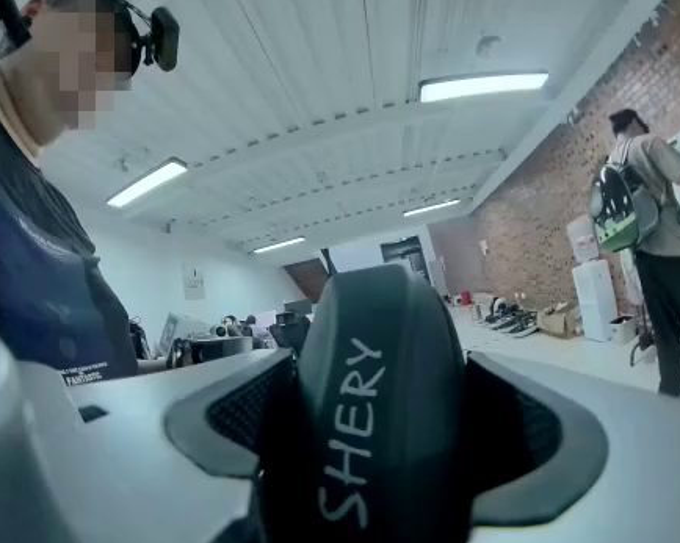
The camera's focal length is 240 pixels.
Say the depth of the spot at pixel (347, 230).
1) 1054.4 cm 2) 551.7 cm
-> 2
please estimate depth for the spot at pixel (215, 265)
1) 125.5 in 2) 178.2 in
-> 2
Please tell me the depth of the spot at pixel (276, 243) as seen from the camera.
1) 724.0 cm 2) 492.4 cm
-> 2
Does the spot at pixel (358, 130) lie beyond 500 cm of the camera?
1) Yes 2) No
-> 2
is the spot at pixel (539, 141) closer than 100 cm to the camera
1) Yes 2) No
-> 2
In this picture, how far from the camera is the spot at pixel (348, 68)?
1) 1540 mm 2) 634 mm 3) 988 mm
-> 1
